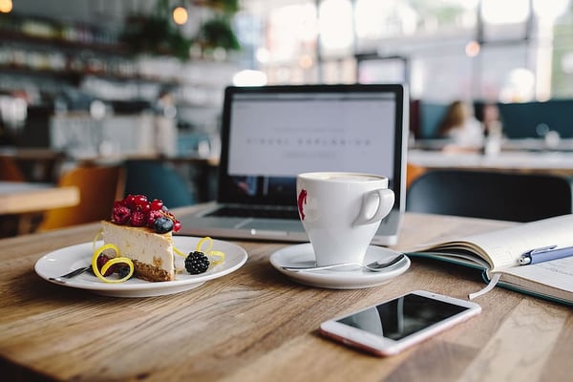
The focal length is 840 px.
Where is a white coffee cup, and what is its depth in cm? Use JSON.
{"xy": [342, 212], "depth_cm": 82.5}
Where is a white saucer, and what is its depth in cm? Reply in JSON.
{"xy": [336, 275], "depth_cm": 80.8}
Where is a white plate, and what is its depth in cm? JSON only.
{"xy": [134, 284], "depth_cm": 77.3}
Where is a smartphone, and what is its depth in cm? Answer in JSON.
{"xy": [398, 321], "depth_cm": 71.3}
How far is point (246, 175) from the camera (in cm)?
124.5
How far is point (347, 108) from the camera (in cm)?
120.6
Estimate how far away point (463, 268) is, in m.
0.904
